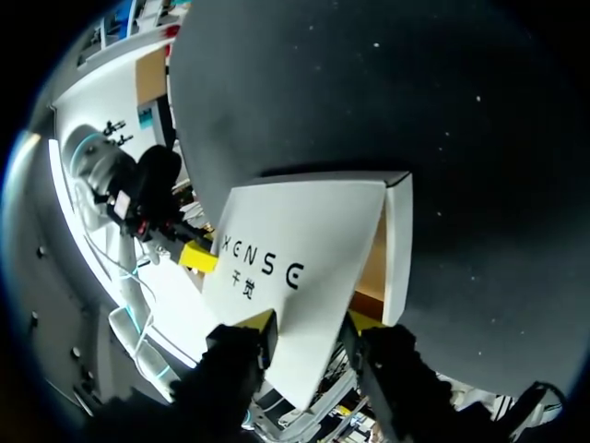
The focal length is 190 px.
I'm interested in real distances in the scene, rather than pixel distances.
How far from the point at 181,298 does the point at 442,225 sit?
3998mm

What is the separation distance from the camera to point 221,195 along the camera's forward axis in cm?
40.0

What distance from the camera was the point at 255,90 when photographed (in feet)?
0.54

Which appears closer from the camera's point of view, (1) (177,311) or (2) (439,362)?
(2) (439,362)

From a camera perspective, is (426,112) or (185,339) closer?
(426,112)

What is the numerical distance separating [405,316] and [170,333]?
13.874 ft

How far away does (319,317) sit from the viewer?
0.10m

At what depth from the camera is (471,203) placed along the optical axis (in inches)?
3.41

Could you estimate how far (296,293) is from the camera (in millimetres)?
120

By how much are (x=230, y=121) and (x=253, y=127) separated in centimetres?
6.3

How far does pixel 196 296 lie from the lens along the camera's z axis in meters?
3.20

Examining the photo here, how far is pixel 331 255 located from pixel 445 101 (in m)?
0.12

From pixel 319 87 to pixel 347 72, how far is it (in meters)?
0.03

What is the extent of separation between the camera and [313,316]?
108 mm

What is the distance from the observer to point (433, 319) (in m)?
0.15

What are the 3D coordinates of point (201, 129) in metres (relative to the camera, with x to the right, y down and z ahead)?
(-0.230, -0.230, 0.324)

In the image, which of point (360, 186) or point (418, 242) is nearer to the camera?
point (360, 186)

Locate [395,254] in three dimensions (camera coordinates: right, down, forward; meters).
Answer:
(0.053, 0.011, 0.109)

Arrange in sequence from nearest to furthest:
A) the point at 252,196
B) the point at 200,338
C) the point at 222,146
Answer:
the point at 252,196 → the point at 222,146 → the point at 200,338

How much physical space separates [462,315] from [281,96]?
26.3 centimetres

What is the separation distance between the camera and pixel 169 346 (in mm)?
2502

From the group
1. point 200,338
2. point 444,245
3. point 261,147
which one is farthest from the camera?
point 200,338

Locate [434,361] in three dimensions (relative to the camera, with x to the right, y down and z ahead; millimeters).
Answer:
(164, 162, 171)
